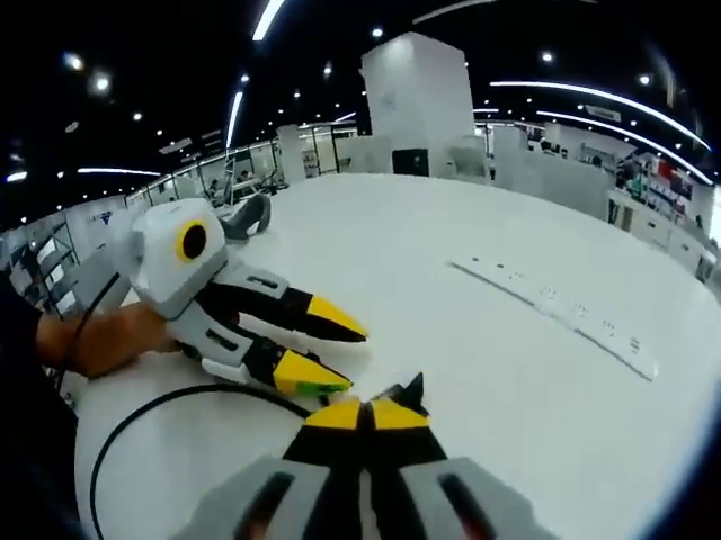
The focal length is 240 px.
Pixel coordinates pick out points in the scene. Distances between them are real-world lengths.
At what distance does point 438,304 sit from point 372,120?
325.1cm

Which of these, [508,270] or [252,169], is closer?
[508,270]

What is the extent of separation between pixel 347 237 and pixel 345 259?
8.7cm

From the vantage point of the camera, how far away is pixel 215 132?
4.112 meters

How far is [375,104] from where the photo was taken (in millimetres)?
2396

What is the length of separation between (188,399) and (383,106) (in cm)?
322.2

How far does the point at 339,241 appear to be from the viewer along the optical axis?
1.311ft

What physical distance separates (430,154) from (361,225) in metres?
2.364

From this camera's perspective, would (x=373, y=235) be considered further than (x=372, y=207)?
No

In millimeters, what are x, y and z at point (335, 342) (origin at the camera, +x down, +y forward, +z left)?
(50, 201, 24)

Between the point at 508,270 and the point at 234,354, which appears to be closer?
the point at 234,354

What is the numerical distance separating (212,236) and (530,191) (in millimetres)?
967

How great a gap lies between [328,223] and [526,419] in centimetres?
49.3

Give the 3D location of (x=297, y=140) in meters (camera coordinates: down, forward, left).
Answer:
(-3.864, 5.275, 1.740)

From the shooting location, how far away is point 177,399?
15.0 centimetres

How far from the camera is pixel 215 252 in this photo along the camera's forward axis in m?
0.142

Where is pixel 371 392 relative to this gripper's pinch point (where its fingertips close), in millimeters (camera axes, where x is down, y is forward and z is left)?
(20, 27, 6)

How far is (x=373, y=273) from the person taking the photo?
11.48 inches

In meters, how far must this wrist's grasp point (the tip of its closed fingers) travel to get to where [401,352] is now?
0.057

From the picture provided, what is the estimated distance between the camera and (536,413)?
0.359 ft

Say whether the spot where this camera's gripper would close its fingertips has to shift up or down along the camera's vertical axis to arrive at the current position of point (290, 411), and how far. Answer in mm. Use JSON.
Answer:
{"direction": "down", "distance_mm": 35}

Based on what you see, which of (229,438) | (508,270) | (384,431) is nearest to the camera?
(384,431)

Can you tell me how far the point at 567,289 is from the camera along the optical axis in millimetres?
206

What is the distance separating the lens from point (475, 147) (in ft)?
6.063

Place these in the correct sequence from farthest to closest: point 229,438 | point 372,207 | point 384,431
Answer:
point 372,207 > point 229,438 > point 384,431

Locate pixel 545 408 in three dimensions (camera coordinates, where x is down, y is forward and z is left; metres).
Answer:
(0.086, 0.109, -0.125)

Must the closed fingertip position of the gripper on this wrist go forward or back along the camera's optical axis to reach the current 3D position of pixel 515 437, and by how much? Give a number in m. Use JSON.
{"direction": "back", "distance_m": 0.026}
